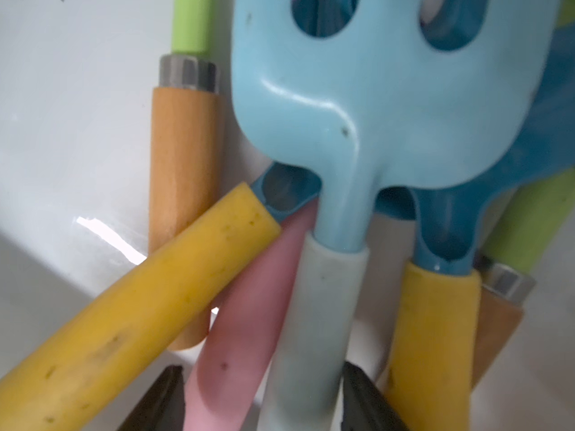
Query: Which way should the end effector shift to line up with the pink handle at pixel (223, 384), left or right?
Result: Left.
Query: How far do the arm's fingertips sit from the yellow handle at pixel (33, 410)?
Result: Around 60 millimetres to the yellow handle at pixel (33, 410).
